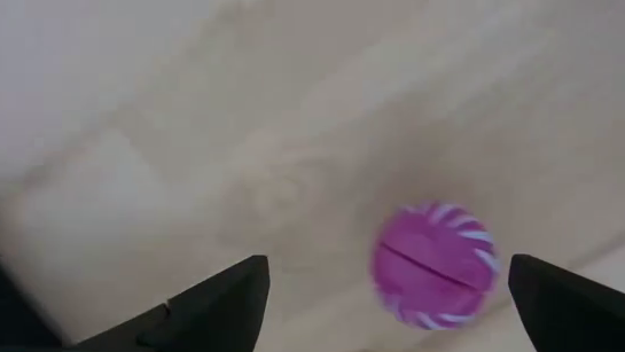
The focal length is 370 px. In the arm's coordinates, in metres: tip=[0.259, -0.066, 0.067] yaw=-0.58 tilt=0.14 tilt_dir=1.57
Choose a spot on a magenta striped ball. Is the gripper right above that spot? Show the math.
Magenta striped ball: at (434, 265)
Where the gripper would land: (392, 233)
Gap right in the picture ~ 0.017 m
Gap up in the picture ~ -0.011 m
Picture right, in the arm's axes = (cos(yaw), sin(yaw)) = (cos(-0.58), sin(-0.58)) = (0.836, -0.548)
Picture up, in the arm's axes = (-sin(yaw), cos(yaw)) = (0.548, 0.836)
Move = gap right * picture right + gap up * picture up = 0.017 * (0.836, -0.548) + (-0.011) * (0.548, 0.836) = (0.008, -0.019) m
Target = tip + move = (0.259, -0.066) + (0.008, -0.019) = (0.267, -0.085) m
Length of the move = sqrt(0.008**2 + (-0.019)**2) = 0.021 m
Lined up (within 0.02 m)? 0.021 >= 0.02, so no
